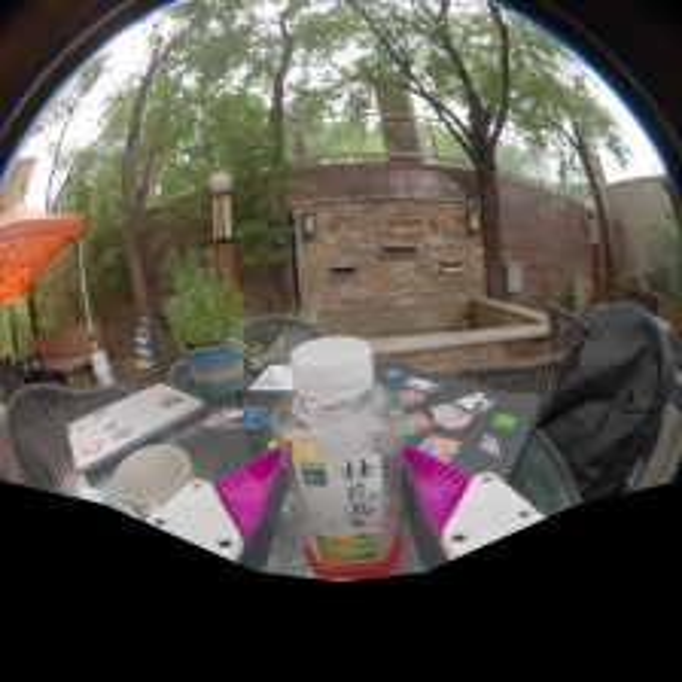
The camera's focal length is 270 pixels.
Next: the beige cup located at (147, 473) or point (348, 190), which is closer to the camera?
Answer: the beige cup located at (147, 473)
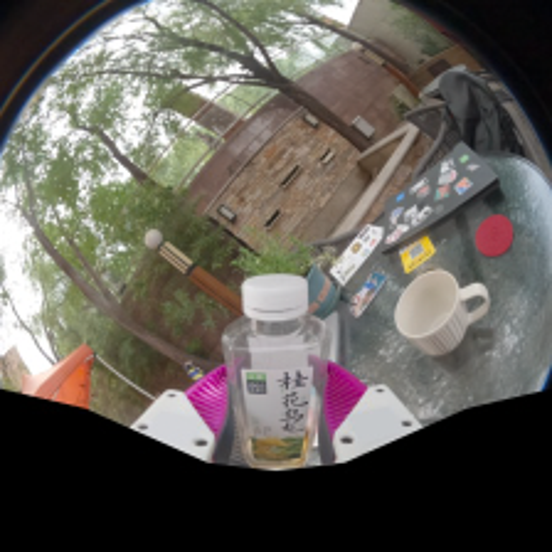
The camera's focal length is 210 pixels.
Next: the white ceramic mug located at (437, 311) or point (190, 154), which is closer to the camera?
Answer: the white ceramic mug located at (437, 311)
